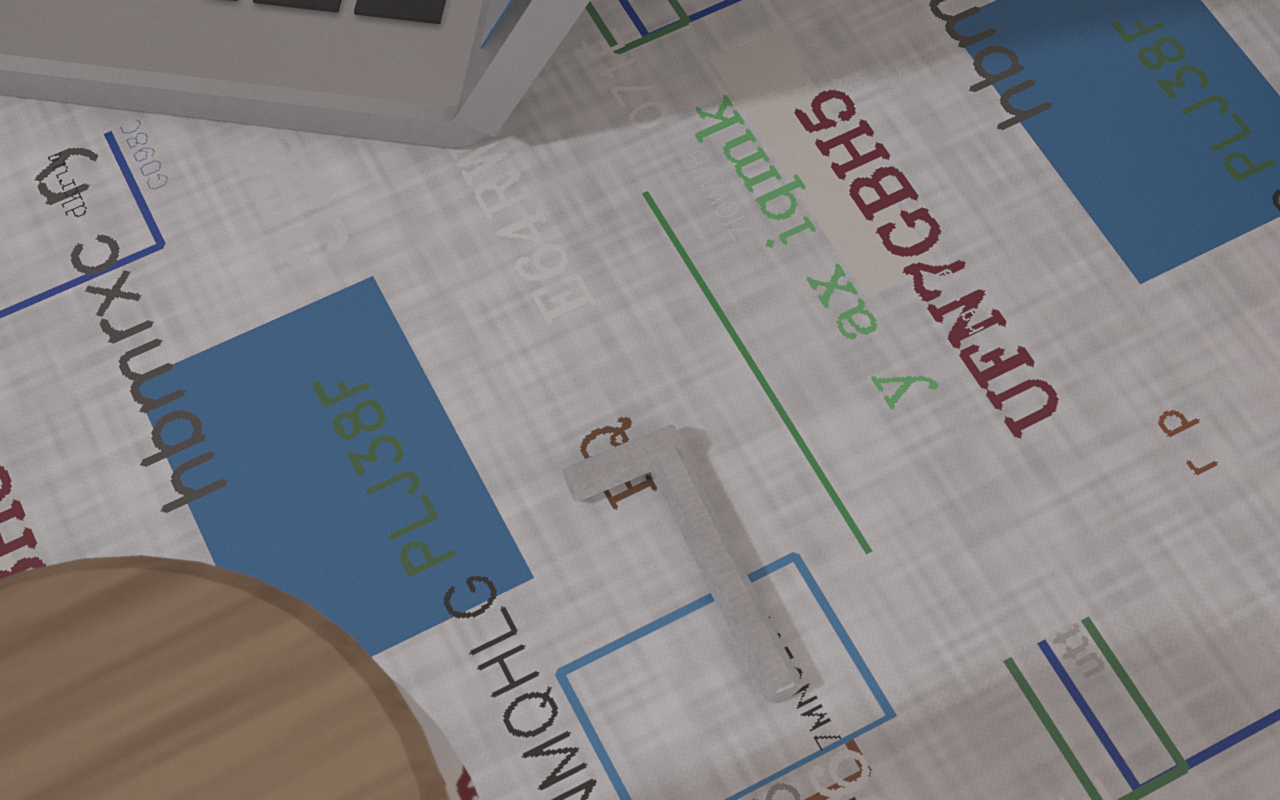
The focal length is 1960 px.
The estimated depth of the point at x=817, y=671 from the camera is 313 millimetres.
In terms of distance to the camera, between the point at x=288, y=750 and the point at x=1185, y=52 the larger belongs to the point at x=1185, y=52.
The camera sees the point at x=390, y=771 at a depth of 157 millimetres.
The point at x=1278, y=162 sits 355 millimetres from the camera.
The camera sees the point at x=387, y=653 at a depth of 315 millimetres.
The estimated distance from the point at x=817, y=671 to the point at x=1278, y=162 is 130 millimetres.
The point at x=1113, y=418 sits 332 millimetres from the camera.
